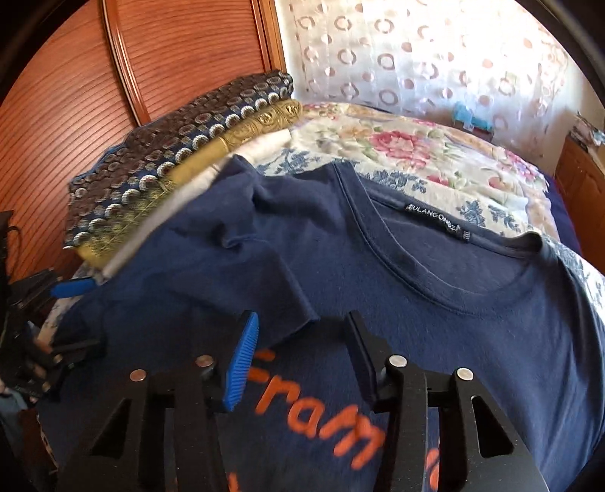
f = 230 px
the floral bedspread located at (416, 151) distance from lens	70.8 cm
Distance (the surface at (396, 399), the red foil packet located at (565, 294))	not found
